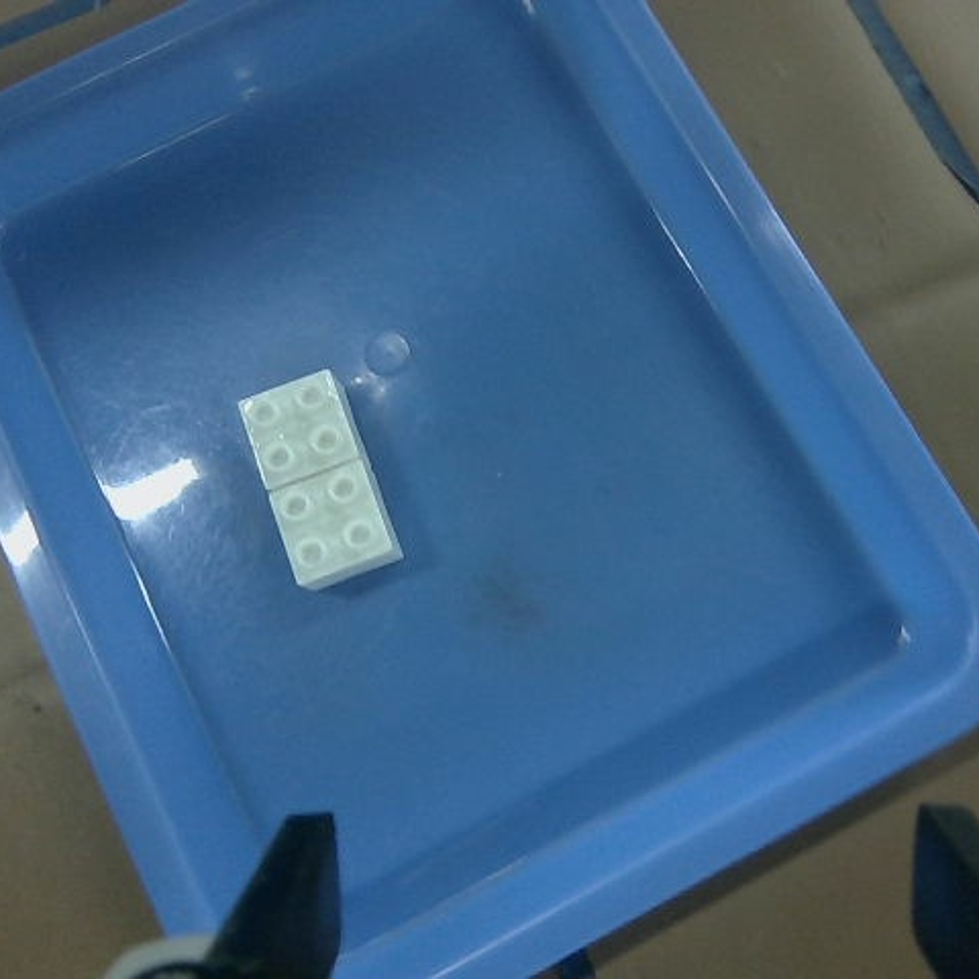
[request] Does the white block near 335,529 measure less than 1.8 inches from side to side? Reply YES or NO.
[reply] YES
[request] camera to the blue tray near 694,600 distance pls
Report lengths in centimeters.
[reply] The depth is 31.2 centimeters.
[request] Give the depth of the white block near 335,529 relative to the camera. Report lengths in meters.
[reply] It's about 0.302 meters away.
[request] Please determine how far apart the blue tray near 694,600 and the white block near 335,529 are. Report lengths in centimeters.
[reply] Around 11.9 centimeters, point to point.
